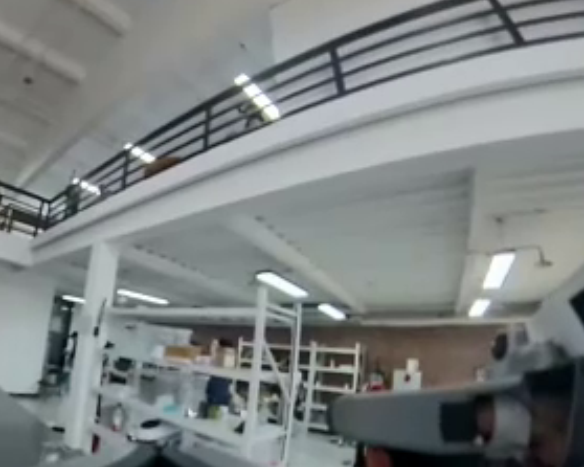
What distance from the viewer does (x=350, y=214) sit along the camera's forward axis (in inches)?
126.45

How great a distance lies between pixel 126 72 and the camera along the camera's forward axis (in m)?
4.26

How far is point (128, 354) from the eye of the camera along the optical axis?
242.8 centimetres

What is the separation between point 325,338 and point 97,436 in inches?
227.97

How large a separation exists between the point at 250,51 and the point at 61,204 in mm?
4242

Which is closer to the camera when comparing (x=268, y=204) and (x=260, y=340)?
(x=260, y=340)

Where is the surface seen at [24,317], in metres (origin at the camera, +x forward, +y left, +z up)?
(4.402, 5.035, -1.517)

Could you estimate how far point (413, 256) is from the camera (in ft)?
13.61

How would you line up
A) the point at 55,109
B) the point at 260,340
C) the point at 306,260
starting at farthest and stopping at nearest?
1. the point at 55,109
2. the point at 306,260
3. the point at 260,340

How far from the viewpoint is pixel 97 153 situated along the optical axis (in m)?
6.92

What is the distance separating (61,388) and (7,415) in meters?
2.88

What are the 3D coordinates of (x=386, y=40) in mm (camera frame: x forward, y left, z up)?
(2520, -819, 1483)

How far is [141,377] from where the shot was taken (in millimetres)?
2269

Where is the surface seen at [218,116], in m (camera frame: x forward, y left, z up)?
(3.043, 0.645, 1.156)

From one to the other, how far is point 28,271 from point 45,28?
4643 mm

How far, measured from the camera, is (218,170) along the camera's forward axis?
95.98 inches

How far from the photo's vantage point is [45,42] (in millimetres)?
4133

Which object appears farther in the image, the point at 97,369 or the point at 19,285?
the point at 19,285

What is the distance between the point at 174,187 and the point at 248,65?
3.83 meters

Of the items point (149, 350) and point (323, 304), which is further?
point (323, 304)

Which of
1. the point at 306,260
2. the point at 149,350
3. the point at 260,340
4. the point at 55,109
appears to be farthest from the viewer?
the point at 55,109

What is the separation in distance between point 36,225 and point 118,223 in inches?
116.43

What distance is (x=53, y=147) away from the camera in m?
5.10
